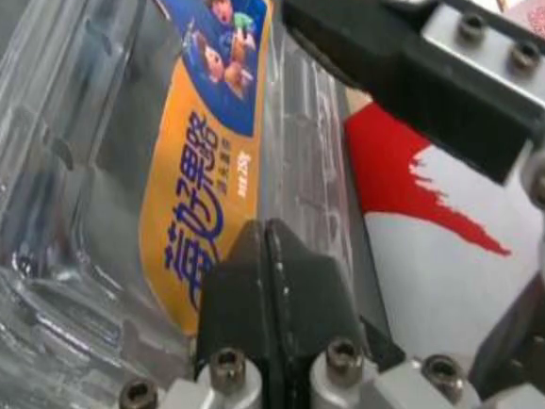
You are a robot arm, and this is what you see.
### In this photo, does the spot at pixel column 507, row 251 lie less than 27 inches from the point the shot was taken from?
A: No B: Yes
B

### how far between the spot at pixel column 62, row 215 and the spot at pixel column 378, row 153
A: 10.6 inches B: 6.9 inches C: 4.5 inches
A

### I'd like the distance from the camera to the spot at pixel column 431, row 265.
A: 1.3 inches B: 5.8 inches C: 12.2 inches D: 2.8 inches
C

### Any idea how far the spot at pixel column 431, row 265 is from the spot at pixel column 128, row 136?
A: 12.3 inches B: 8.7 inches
B

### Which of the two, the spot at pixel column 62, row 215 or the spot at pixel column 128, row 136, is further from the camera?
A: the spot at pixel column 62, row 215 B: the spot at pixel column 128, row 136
B

